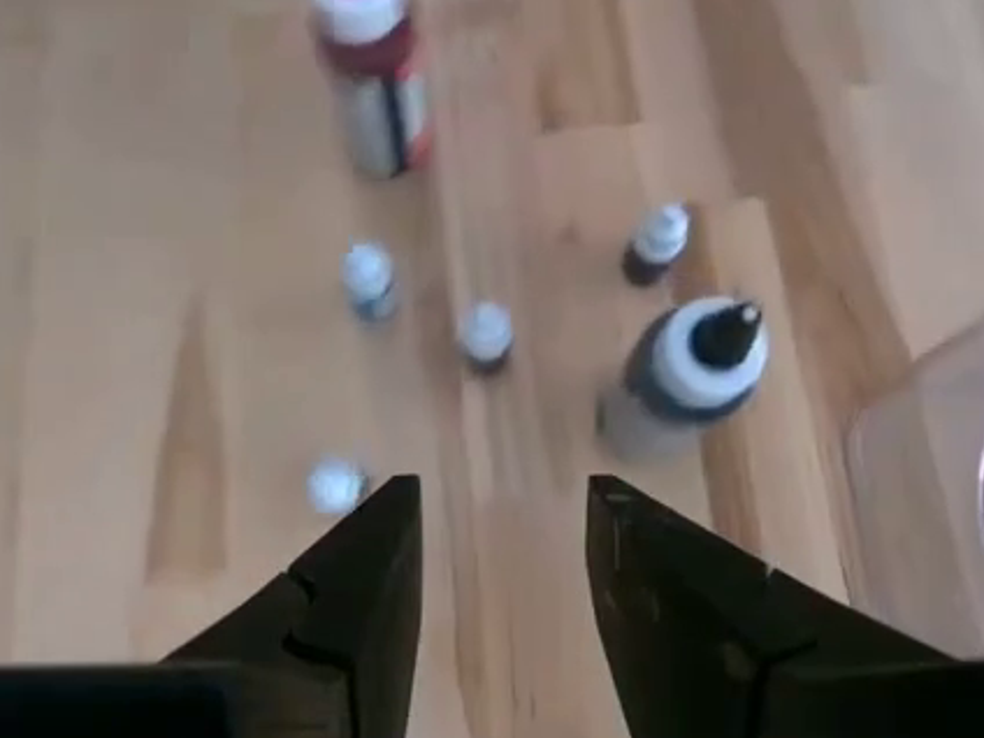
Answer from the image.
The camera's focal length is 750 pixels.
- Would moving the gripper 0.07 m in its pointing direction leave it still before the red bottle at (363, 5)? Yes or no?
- Yes
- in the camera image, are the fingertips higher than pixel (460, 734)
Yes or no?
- Yes.
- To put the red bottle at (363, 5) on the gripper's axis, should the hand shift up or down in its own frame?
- You'd move up.
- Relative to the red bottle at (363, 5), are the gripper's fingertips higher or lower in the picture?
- The gripper's fingertips are lower in the picture.
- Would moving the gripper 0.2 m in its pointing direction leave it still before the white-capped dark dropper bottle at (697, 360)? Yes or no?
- No
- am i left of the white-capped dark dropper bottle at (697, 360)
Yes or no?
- Yes
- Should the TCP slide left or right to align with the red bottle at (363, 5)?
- It's left for the red bottle at (363, 5).
